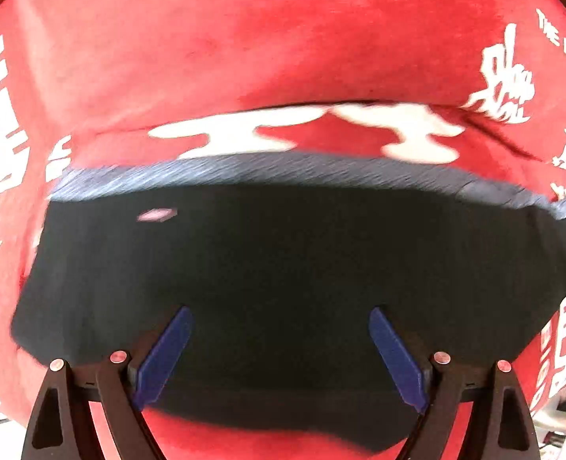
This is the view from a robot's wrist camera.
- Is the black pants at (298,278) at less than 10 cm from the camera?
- no
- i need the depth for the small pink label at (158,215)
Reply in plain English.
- 17.1 cm from the camera.
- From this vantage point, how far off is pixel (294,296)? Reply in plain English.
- I'd estimate 15.1 cm.
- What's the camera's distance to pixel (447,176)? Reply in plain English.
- That's 19.2 cm.
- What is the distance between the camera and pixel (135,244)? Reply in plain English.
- Depth: 16.3 cm.
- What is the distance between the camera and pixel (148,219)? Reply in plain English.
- Roughly 17.0 cm.
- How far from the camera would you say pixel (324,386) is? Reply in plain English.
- Depth: 12.9 cm.
